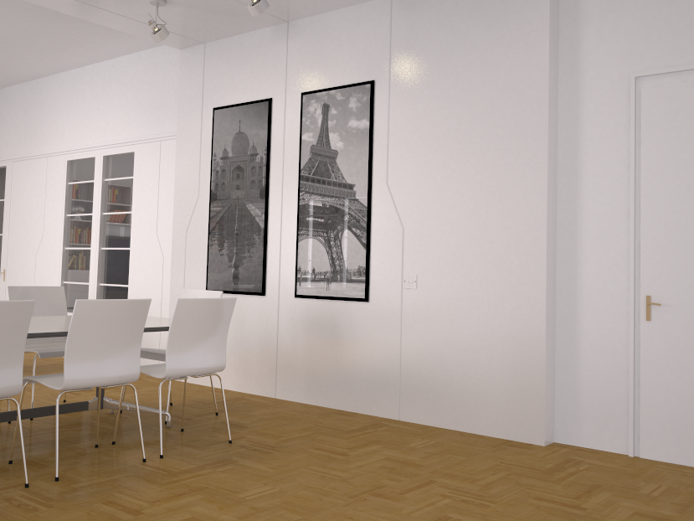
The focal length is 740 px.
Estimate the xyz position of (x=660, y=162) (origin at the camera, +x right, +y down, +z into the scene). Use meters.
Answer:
(1.98, -0.62, 4.69)

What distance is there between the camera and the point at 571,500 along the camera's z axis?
3.79m

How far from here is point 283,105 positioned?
654cm

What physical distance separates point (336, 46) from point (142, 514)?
4.16 meters

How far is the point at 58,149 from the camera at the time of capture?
358 inches

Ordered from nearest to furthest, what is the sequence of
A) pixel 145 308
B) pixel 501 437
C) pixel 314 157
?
pixel 145 308, pixel 501 437, pixel 314 157

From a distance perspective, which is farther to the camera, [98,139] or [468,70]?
[98,139]

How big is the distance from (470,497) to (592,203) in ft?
7.30

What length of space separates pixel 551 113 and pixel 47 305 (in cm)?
409

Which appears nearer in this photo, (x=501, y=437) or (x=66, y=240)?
(x=501, y=437)

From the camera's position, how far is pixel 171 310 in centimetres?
740

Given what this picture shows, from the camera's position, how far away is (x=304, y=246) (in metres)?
6.31

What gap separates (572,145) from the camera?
5.08 m

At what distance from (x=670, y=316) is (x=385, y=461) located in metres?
1.97

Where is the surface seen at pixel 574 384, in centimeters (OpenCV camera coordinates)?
(152, 82, 503)

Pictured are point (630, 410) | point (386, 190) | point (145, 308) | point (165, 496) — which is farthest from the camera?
point (386, 190)

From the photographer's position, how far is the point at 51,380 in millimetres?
4068

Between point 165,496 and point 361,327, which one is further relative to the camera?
point 361,327

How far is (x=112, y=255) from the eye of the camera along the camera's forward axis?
841cm

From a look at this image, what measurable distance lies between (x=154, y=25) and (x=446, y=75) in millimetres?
2446

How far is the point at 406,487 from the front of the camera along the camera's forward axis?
393cm

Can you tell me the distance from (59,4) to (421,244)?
3.72 meters

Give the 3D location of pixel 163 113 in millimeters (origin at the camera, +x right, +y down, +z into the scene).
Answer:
(-1963, -1573, 7857)
